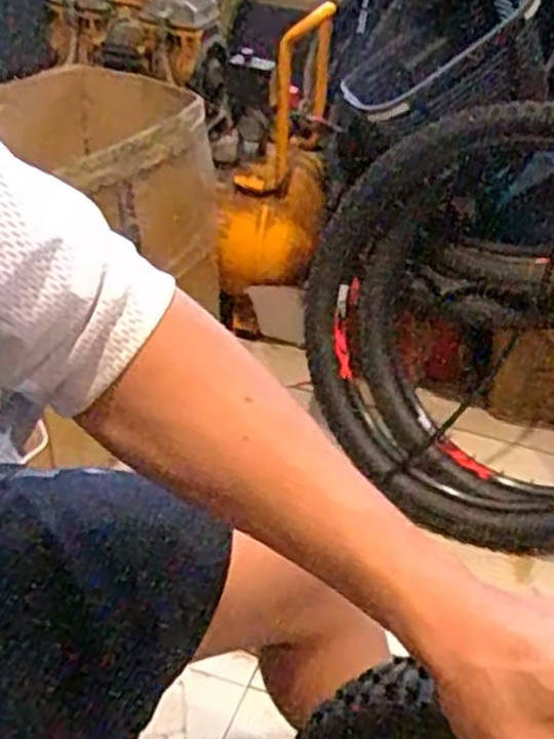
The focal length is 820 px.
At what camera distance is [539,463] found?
1.434 meters

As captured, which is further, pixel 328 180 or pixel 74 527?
pixel 328 180

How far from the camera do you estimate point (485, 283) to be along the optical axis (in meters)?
1.413

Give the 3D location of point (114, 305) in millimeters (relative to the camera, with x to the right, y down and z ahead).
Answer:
(-71, -29, 393)

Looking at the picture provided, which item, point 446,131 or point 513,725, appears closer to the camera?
point 513,725

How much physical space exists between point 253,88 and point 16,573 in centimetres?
111.2

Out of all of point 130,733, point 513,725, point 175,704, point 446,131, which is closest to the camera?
point 513,725

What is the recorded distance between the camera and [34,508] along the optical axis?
0.601 metres

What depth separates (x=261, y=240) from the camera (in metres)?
1.525

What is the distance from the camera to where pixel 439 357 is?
1536mm

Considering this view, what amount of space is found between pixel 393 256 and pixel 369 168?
16.2 centimetres

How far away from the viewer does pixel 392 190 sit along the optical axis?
1.473 metres

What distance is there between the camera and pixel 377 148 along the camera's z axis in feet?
4.807

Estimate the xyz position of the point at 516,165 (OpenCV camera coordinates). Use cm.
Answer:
(40.6, -34.5, 135.3)

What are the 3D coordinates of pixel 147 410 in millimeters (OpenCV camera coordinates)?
(-58, 19, 401)

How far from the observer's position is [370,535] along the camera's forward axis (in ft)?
1.267

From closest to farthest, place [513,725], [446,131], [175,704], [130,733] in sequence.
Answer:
[513,725]
[130,733]
[175,704]
[446,131]

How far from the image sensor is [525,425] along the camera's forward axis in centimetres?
153.3

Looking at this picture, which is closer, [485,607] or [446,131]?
[485,607]

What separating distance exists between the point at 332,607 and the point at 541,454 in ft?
2.772

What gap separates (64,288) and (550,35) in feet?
3.985

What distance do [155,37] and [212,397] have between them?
47.48 inches

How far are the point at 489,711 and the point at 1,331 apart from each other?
26.2 centimetres
